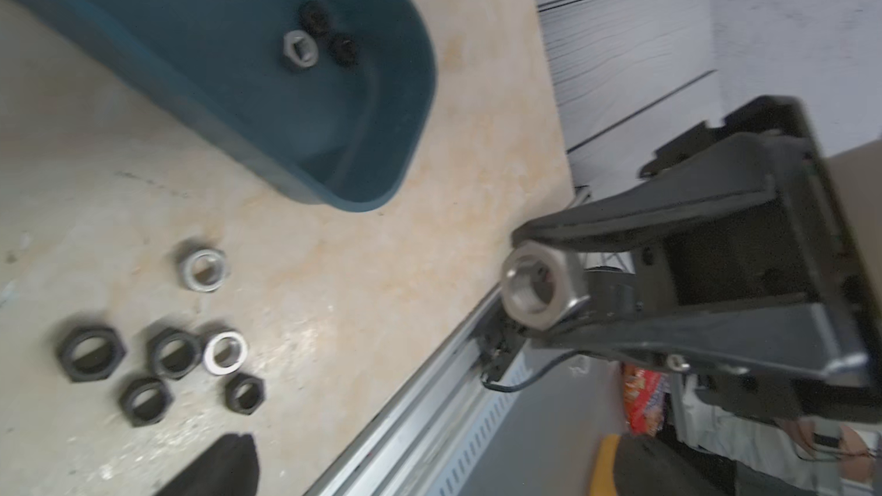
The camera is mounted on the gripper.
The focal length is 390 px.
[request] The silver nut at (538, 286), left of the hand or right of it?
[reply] right
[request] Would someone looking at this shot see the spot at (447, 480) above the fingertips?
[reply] no
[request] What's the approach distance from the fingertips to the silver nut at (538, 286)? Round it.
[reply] ~3 cm
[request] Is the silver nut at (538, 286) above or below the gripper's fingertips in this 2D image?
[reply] above
